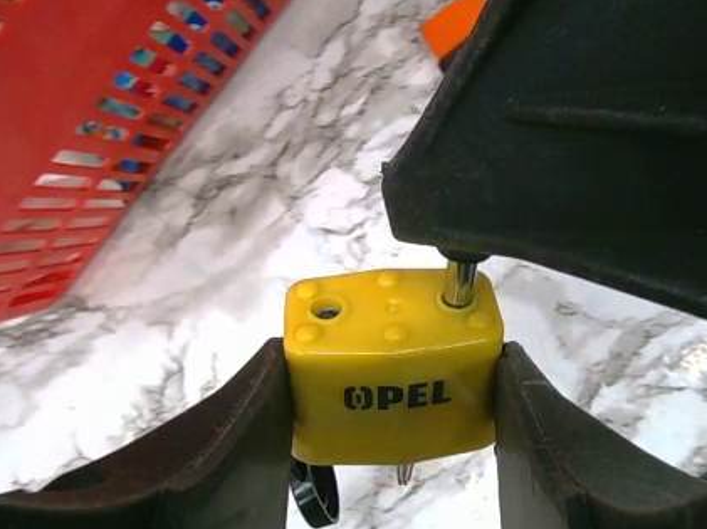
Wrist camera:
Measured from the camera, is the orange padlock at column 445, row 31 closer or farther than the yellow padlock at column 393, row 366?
farther
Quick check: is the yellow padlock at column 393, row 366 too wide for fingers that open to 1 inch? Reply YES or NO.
YES
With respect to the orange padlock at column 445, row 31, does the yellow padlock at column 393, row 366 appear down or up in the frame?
down
